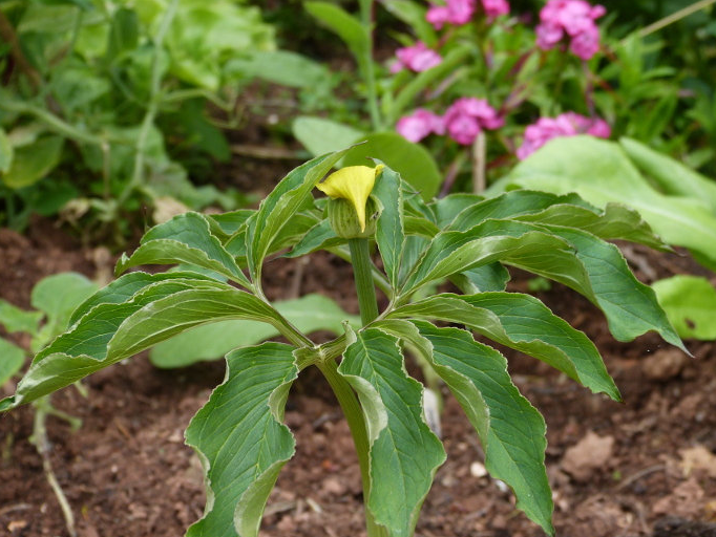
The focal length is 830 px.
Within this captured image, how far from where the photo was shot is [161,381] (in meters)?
2.09

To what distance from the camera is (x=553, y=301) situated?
2.43 metres

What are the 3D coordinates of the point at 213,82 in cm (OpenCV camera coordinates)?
(-46, -60, 268)

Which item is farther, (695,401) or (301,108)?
(301,108)

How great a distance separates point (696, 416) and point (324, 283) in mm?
1123

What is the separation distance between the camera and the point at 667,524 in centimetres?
153

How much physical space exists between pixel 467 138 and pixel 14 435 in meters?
1.55

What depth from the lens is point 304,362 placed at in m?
1.07

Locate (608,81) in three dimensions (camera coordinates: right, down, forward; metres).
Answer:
(0.96, -0.72, 3.16)

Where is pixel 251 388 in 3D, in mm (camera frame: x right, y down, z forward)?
(-131, 147, 1023)

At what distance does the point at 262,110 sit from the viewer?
3.41 metres

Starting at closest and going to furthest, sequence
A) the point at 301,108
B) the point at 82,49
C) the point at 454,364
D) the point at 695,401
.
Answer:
the point at 454,364
the point at 695,401
the point at 82,49
the point at 301,108

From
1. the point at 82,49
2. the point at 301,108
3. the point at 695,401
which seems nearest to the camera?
the point at 695,401

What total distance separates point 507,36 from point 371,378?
229 centimetres

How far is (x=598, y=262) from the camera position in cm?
111

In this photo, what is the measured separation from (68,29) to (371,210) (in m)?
1.81

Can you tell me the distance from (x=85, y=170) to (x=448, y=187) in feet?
3.90

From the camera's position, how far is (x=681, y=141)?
2.81 meters

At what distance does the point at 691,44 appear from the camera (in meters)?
3.26

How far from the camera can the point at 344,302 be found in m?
2.43

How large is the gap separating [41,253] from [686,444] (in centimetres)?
180

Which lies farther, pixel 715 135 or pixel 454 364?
pixel 715 135

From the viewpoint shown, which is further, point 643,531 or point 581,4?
point 581,4
